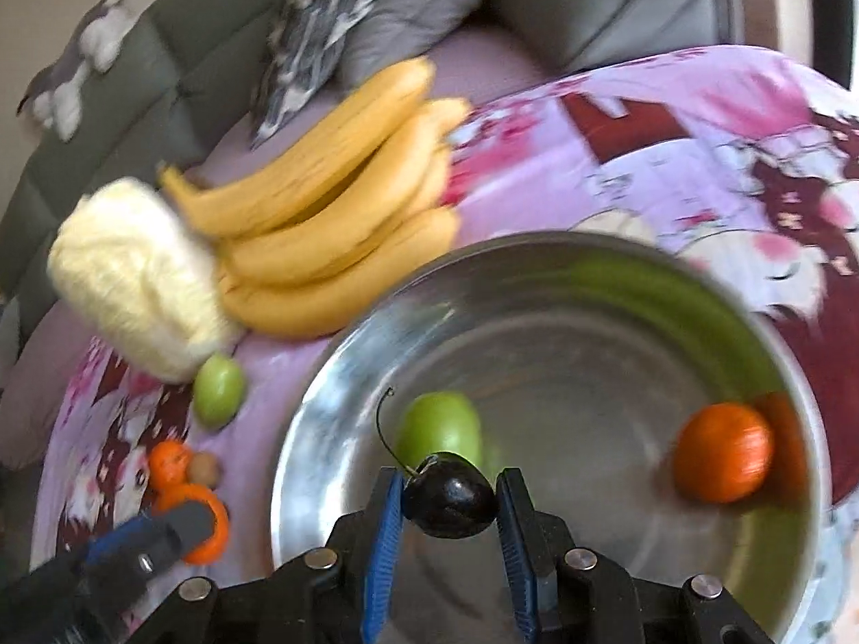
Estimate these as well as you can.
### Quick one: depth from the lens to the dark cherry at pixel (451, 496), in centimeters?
It's 11.1cm away.

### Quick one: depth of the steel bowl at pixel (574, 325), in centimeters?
It's 19.7cm away.

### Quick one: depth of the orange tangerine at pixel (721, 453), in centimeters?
It's 11.9cm away.

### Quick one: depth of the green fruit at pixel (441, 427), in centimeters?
It's 16.6cm away.

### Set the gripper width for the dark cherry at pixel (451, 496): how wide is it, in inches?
1.1in, roughly.

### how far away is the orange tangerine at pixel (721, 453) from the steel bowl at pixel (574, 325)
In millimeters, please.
About 97mm, straight-line.

